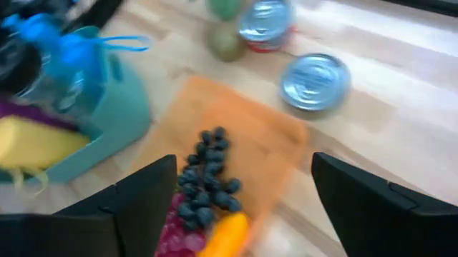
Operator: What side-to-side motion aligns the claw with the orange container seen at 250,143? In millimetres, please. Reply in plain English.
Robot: With respect to the gripper tips, the lateral displacement of the orange container seen at 250,143 is 22 mm to the right.
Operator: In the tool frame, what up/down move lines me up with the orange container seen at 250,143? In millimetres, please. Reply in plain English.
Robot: The up/down move of the end effector in its own frame that lines it up with the orange container seen at 250,143 is 85 mm down.
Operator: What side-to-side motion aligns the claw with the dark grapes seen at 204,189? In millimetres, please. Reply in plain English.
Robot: With respect to the gripper tips, the lateral displacement of the dark grapes seen at 204,189 is 41 mm to the left.
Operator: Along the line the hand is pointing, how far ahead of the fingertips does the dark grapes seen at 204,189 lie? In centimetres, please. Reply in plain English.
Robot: The gripper's remaining advance to be level with the dark grapes seen at 204,189 is 15.7 cm.
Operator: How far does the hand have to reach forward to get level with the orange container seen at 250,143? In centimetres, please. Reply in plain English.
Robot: Along where the gripper points, the separation between its tips and the orange container seen at 250,143 is 21.3 cm.
